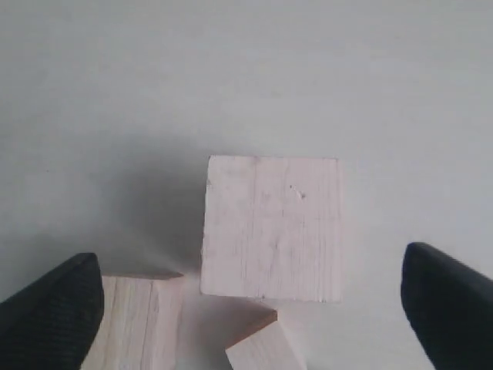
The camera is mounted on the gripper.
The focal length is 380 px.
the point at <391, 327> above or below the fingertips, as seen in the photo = below
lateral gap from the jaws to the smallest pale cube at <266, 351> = right: 1.3cm
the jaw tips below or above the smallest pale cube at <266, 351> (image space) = above
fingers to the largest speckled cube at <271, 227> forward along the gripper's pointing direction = 8.2cm
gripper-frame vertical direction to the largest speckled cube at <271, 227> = down
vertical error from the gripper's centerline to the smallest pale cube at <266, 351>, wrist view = down: 12.0cm
